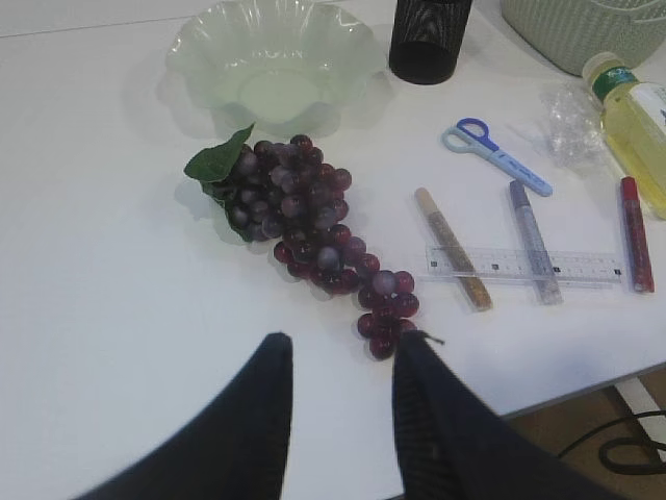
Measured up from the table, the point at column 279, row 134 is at 21 millimetres.
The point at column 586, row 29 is 61 millimetres above the table.
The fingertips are 241 millimetres off the table.
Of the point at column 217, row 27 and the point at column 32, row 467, the point at column 32, row 467 is lower.
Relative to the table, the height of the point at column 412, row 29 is 61 millimetres.
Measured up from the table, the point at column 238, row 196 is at 31 millimetres.
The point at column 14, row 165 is 0 millimetres above the table.
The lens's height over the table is 355 millimetres.
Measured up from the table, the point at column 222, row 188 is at 38 millimetres.
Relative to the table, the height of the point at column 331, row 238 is 37 millimetres.
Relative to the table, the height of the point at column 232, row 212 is 24 millimetres.
